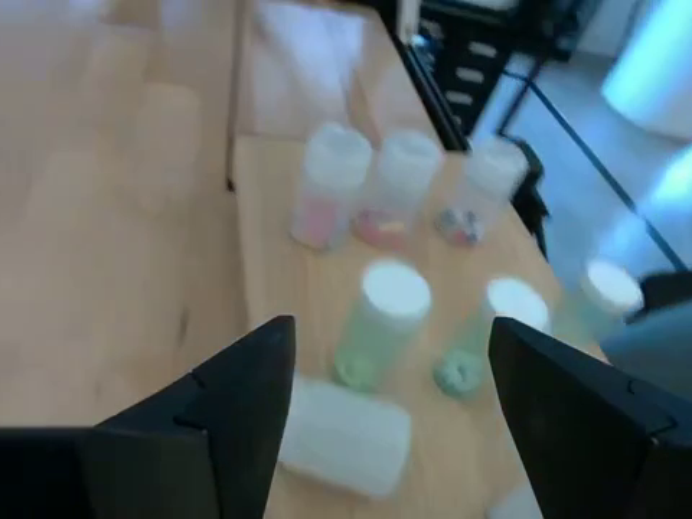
* **estimated depth of the surface at (388, 147):** 24.6 centimeters.
* **shallower of the surface at (485, 349) and the surface at (413, 140):** The surface at (485, 349).
* **the surface at (62, 43)/the surface at (614, 58) closer to camera:** The surface at (62, 43).
* **distance from the surface at (388, 147) to the surface at (614, 58):** 429.7 centimeters.
* **camera range gap the surface at (668, 23) over the surface at (617, 186):** 39.2 centimeters.
